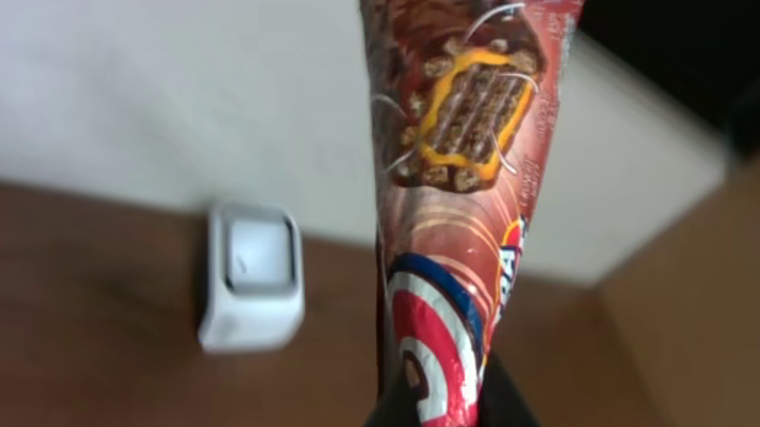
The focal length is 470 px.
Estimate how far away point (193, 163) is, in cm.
48.7
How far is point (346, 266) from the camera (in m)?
0.611
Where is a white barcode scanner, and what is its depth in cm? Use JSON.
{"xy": [256, 305], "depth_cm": 43.1}
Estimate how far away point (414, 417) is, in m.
0.069
